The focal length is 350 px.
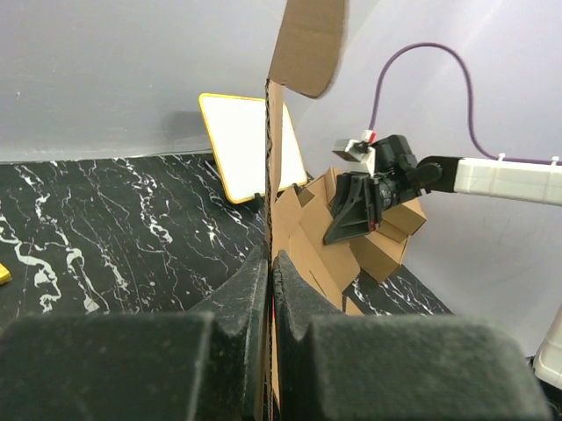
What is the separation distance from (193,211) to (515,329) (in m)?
0.77

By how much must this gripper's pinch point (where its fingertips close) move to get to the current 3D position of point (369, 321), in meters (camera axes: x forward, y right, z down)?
(-0.116, 0.011, -0.008)

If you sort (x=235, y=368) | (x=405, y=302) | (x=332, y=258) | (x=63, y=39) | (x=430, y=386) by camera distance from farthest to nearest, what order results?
(x=405, y=302), (x=332, y=258), (x=63, y=39), (x=235, y=368), (x=430, y=386)

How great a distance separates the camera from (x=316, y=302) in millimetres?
87

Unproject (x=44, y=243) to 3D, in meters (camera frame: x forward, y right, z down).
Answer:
(0.415, -0.281, 0.037)

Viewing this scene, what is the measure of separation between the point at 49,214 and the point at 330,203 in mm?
507

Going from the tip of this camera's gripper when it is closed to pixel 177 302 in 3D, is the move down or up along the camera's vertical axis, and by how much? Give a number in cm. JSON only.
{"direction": "down", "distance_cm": 9.8}

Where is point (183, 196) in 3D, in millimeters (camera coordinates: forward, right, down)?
(617, -162, -29)

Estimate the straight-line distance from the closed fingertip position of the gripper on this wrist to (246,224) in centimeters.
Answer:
50.3

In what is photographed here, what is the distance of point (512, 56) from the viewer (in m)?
0.70

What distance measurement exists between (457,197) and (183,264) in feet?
2.12

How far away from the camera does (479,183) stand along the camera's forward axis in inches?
21.10

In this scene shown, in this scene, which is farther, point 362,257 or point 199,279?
point 362,257

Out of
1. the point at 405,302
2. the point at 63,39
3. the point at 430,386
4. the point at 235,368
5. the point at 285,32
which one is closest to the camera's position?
the point at 430,386

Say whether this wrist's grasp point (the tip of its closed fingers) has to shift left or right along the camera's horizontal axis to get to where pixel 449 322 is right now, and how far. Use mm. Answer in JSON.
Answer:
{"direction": "right", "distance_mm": 19}

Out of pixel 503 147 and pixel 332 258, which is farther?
pixel 503 147

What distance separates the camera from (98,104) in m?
0.54

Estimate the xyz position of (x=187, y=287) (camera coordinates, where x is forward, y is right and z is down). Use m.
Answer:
(0.477, -0.121, 0.103)

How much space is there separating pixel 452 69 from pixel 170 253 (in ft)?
2.40

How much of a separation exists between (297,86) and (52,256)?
16.12 inches

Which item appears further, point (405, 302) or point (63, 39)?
point (405, 302)

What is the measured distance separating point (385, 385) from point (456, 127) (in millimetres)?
889

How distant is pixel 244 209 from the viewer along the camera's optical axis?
68.5cm

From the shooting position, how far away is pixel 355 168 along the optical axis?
588 millimetres

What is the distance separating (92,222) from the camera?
474mm

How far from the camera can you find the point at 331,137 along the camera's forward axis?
98.4 cm

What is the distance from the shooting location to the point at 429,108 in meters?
0.82
